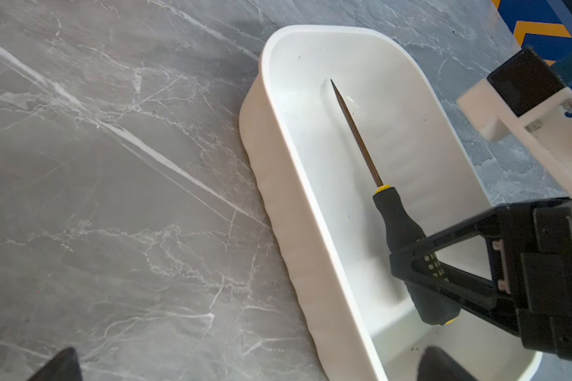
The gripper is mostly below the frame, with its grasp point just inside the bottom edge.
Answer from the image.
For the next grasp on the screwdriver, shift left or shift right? right
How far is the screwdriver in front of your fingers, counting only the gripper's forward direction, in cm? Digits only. 11.1
